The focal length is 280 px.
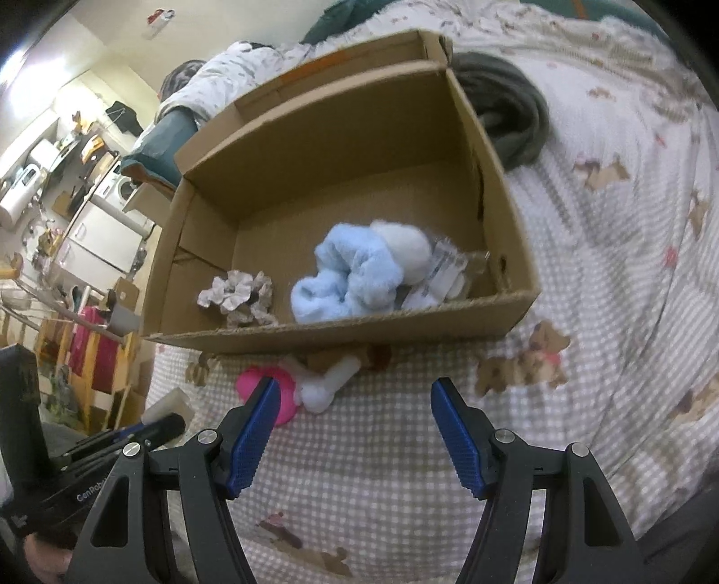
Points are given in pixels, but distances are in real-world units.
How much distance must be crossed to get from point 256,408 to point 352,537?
120 millimetres

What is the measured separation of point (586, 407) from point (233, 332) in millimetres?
211

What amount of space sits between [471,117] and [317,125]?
0.445 feet

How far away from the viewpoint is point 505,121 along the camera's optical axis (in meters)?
0.197

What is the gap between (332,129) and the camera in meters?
0.203

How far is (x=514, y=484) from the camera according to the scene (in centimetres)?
5.3

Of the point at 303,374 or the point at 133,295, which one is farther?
the point at 133,295

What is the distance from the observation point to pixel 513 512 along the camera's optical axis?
45mm

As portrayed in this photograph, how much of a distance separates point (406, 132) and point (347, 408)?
23.4cm

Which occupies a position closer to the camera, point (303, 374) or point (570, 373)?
point (570, 373)

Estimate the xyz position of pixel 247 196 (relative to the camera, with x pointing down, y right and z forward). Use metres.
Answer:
(-0.134, -0.128, 0.286)

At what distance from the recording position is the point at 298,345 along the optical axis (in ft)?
0.606

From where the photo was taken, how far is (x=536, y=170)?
0.201 meters

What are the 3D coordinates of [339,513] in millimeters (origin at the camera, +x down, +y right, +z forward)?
(130, -11, 144)

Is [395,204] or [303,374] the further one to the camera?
[395,204]

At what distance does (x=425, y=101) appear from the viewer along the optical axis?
170 millimetres

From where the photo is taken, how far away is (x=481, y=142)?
11.8 cm

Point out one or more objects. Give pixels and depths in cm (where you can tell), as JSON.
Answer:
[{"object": "white plush", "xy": [327, 386], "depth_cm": 18.6}, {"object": "open cardboard box", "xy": [341, 335]}]
